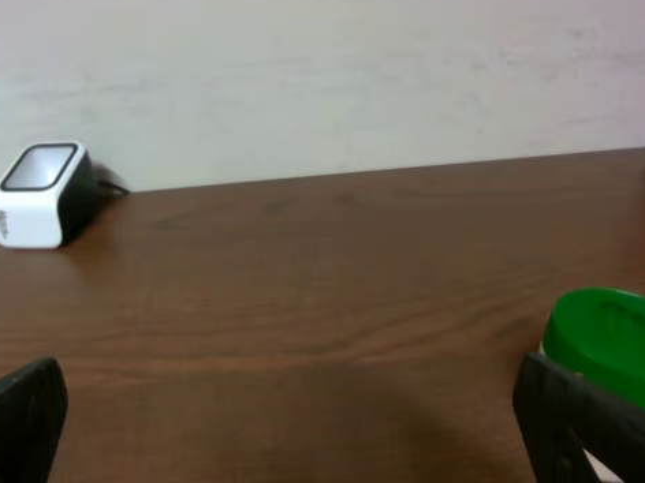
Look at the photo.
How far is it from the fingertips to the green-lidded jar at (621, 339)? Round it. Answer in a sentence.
Right now, the green-lidded jar at (621, 339) is 7 inches from the gripper tips.
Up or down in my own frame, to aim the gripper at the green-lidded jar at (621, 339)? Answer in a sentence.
To aim directly at the green-lidded jar at (621, 339), the end effector must shift, in its own frame, down.
